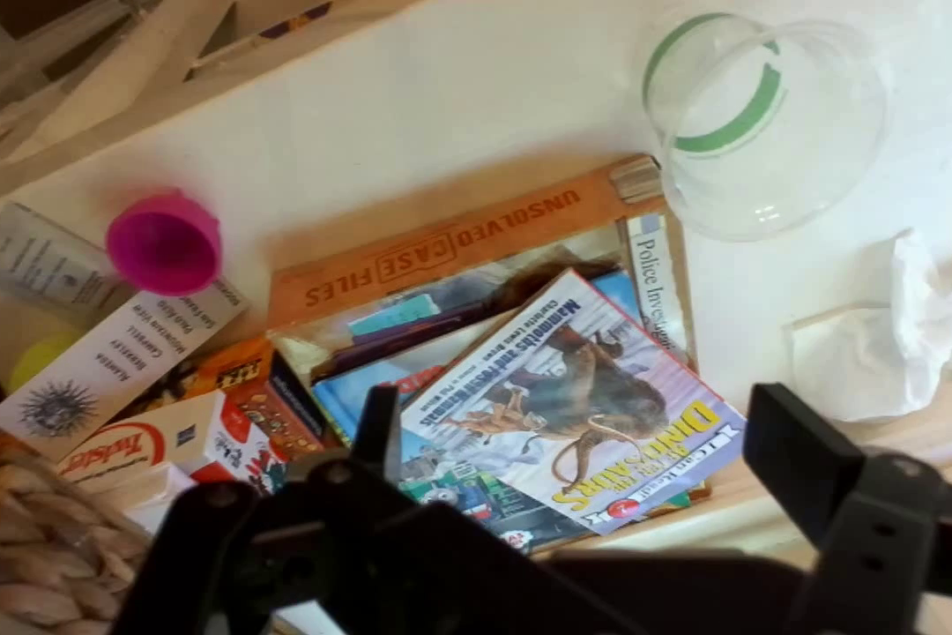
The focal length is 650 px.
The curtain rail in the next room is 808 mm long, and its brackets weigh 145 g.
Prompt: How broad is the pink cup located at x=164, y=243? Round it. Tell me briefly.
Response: I'd estimate 6cm.

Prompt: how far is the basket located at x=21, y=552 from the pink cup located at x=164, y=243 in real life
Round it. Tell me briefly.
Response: It's about 18cm.

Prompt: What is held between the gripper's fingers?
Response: Nothing, it looks empty

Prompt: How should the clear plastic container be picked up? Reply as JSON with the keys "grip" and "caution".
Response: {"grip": "Pinch the rim or side wall lightly", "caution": "Don't squeeze hard, as thin plastic can bend or crack"}

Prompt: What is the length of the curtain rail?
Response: 808 mm

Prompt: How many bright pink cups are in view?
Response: Just one

